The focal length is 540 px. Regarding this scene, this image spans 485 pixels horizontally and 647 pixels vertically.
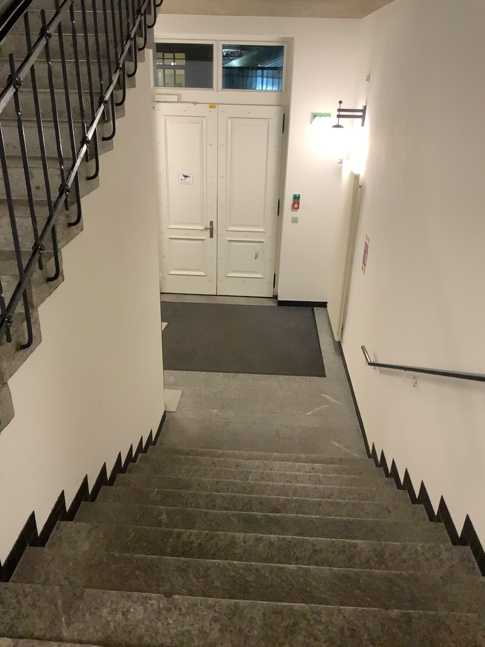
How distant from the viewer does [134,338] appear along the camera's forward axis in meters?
3.89

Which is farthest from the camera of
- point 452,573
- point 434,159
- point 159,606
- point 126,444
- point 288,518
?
point 126,444

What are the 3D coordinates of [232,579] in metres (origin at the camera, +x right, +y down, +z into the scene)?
(-0.04, 1.02, 2.09)

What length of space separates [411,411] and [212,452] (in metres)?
1.68

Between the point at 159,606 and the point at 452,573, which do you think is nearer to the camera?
the point at 159,606

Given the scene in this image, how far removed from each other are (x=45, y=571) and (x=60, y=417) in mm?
686

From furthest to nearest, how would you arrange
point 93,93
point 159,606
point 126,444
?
point 126,444 → point 93,93 → point 159,606

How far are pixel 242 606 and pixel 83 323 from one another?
5.16ft

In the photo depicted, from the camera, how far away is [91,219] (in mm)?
2764

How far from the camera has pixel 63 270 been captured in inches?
97.1

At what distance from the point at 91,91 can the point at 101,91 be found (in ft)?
0.16

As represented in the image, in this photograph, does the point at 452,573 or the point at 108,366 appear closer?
the point at 452,573

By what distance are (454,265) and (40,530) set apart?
2.39 m

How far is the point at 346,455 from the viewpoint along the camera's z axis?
4453mm

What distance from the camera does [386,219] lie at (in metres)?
4.37

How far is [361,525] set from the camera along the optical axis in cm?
279

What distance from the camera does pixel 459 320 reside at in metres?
2.70

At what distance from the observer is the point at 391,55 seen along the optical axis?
14.3ft

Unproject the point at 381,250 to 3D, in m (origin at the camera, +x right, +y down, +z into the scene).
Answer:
(1.17, -0.56, 4.50)

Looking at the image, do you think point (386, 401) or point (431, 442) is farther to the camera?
point (386, 401)

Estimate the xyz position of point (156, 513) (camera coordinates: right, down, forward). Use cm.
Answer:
(-44, 102, 279)

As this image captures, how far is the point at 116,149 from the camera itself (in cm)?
326

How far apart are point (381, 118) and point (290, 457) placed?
3.01 m
